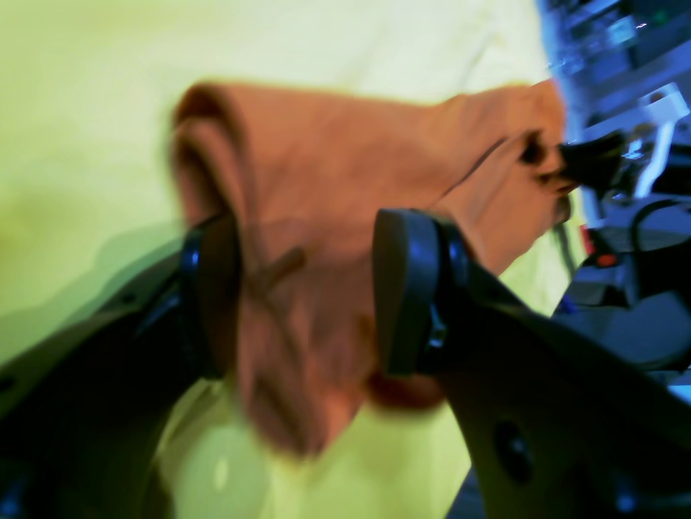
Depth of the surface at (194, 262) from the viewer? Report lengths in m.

0.084 metres

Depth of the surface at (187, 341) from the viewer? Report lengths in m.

0.087 metres

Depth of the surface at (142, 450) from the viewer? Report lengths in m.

0.077 metres

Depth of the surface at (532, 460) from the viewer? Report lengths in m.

0.068 metres

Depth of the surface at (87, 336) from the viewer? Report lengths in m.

0.065 metres

